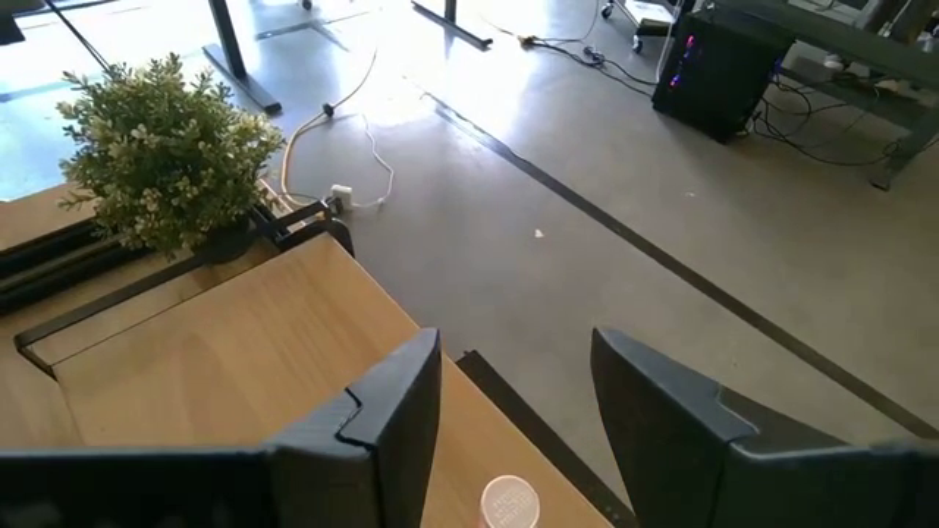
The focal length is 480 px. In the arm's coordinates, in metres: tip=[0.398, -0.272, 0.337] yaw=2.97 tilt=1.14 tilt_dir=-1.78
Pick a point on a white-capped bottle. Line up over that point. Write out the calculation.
White-capped bottle: pixel (511, 503)
Spot straight below the gripper: below the image
Gap right in the image ~ 0.014 m
Gap up in the image ~ 0.008 m
Image right, in the arm's axes = (cos(yaw), sin(yaw)) = (cos(2.97), sin(2.97)) = (-0.985, 0.171)
Image up, in the arm's axes = (-sin(yaw), cos(yaw)) = (-0.171, -0.985)
Move = gap right * image right + gap up * image up = 0.014 * (-0.985, 0.171) + 0.008 * (-0.171, -0.985) = (-0.015, -0.005) m
Goal = tip + move = (0.398, -0.272) + (-0.015, -0.005) = (0.383, -0.277) m
Length of the move = sqrt((-0.015)**2 + (-0.005)**2) = 0.016 m
Lined up to begin with (within 0.02 m)? 0.016 < 0.02, so yes
